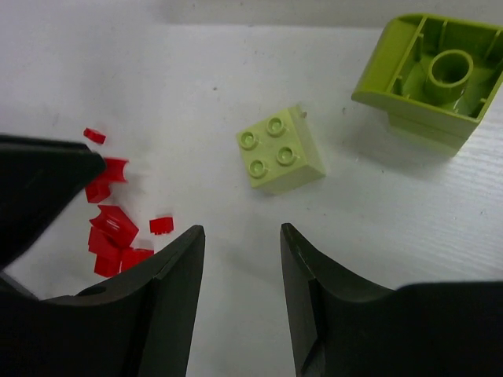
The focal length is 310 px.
Suppose the small red lego at (161, 225) is rotated so it points at the yellow-green brick at (280, 156). Does it then point right or left in the camera's view?
[A] left
[B] right
-> B
If you push the small red lego at (161, 225) toward the centre of the photo, on which side of it are you, right or left?
[A] left
[B] right
-> A
By the rule that equal-sized things look smaller with distance, which of two equal-sized objects at these positions would seem smallest, the small red lego at (161, 225) or the yellow-green brick at (280, 156)?
[A] the small red lego
[B] the yellow-green brick
-> A
